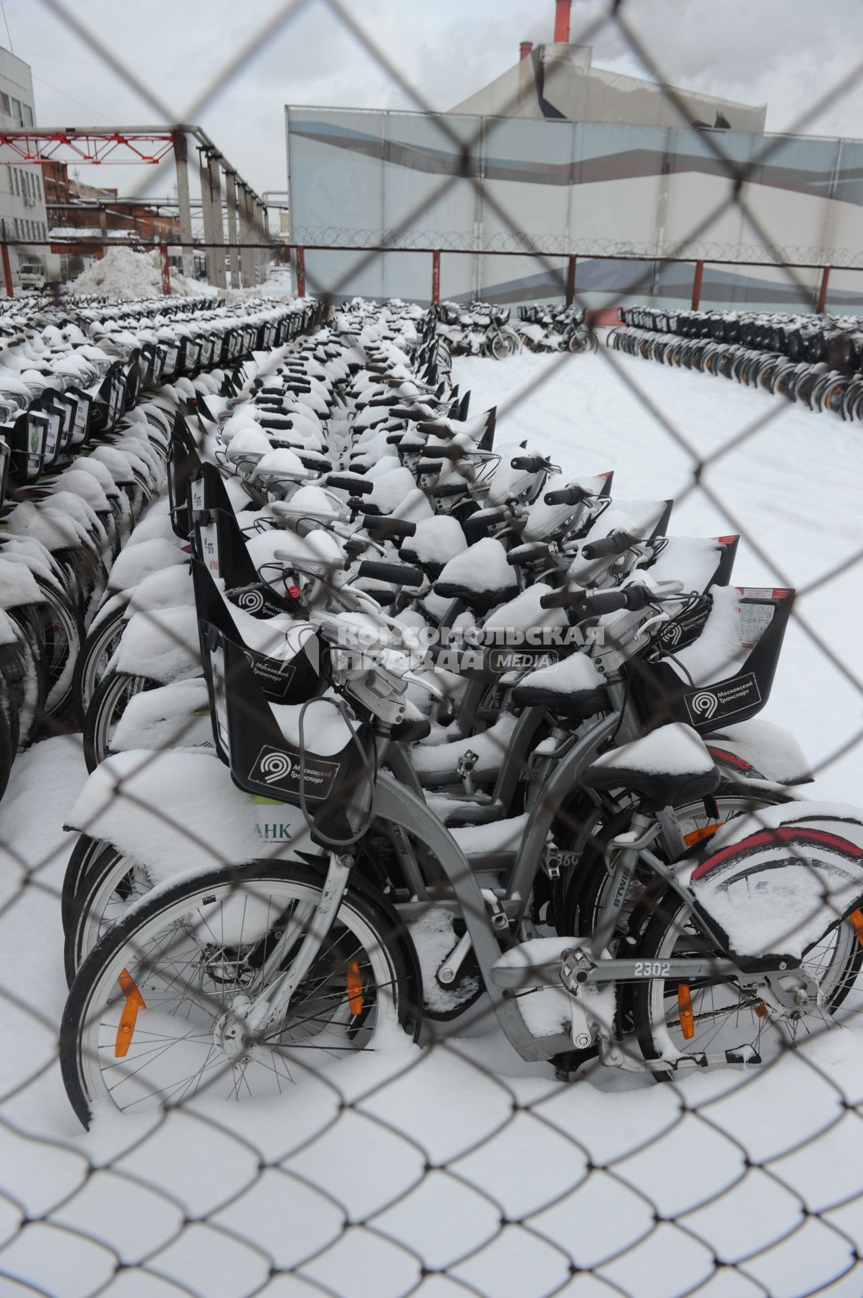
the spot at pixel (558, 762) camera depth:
2.32 metres
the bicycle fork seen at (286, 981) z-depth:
2.05 metres
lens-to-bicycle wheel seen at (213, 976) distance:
2.27 metres
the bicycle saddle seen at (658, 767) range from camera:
2.13 metres
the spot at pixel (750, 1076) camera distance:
2.29 metres
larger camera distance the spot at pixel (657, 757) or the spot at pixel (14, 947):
the spot at pixel (14, 947)
